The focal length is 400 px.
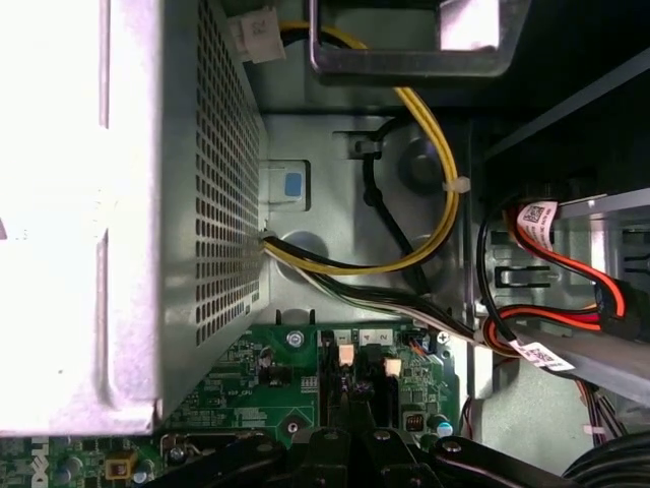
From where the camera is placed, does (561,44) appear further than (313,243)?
No

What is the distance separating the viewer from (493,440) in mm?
214

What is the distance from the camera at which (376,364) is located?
0.186 metres

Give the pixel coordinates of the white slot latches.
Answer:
(345, 356)

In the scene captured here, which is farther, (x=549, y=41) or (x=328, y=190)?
(x=328, y=190)

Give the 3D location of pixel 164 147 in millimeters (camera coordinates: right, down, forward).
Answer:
(-23, -15, 58)

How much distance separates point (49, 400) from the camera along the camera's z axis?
0.055 metres

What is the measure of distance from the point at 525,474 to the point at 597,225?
134mm

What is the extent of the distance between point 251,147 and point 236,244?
1.84 inches

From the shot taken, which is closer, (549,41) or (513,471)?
(513,471)

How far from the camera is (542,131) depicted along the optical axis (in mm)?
154

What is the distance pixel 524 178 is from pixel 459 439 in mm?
114

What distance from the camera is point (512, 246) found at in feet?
0.682

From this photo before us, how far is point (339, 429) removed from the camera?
110 mm

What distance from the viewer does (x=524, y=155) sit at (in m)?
0.168

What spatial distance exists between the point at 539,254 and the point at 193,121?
0.126 metres

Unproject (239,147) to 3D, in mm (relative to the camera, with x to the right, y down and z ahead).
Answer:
(-26, -31, 124)

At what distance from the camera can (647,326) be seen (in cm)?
12.5
